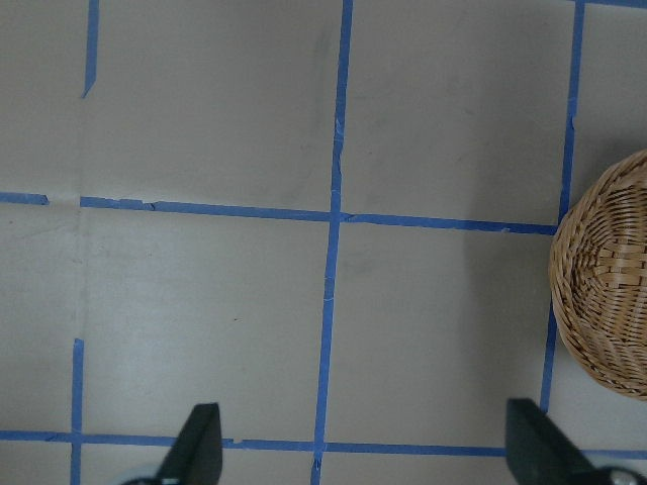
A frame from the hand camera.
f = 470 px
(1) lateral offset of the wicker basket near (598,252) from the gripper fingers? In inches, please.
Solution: 10.4 inches to the right
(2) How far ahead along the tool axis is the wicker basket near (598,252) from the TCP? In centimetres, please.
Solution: approximately 32.1 centimetres
